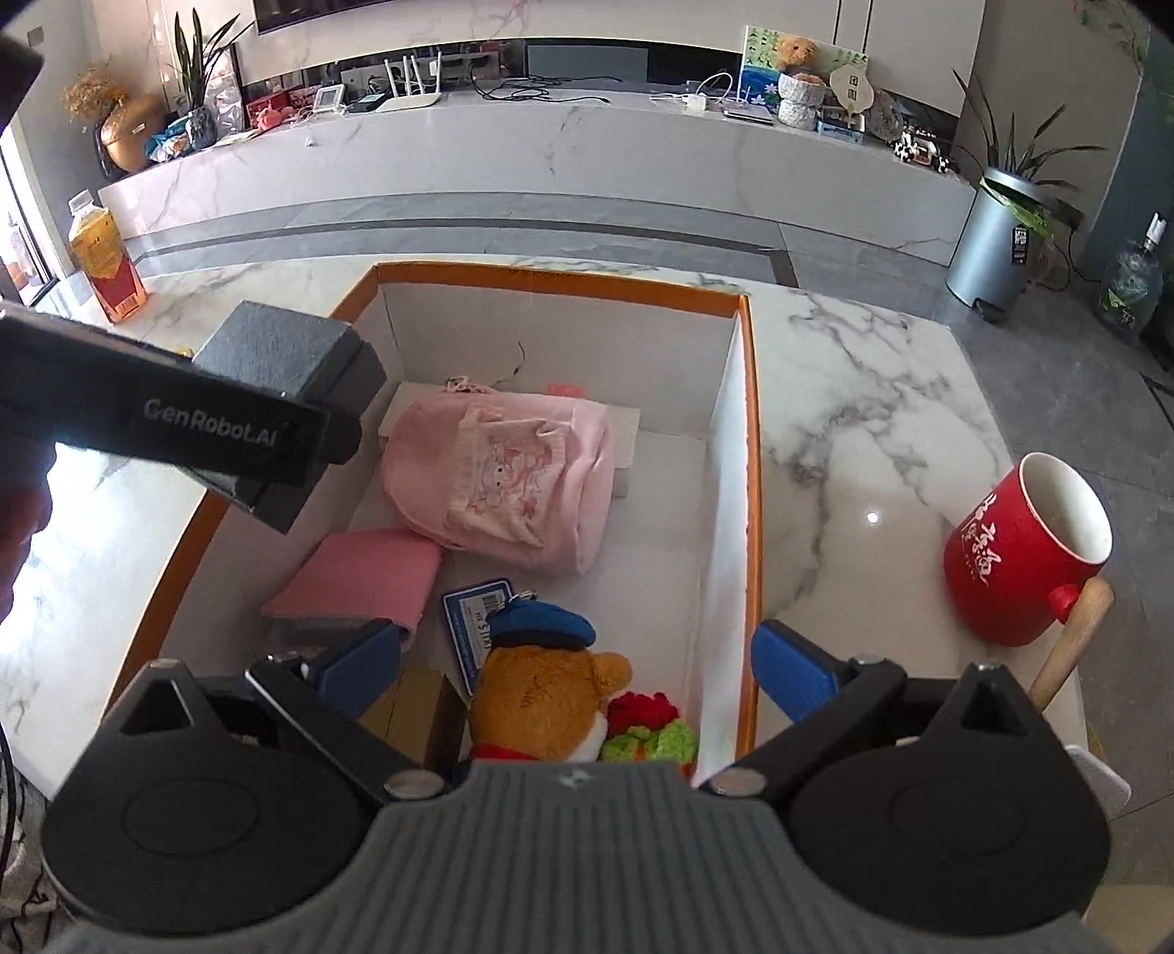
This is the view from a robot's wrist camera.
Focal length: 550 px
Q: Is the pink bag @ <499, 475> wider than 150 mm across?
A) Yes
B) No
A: B)
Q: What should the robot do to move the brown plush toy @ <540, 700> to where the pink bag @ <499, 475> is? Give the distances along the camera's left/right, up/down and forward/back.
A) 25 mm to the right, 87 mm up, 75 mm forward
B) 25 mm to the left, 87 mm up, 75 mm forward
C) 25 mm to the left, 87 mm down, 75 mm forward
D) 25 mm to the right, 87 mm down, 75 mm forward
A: B)
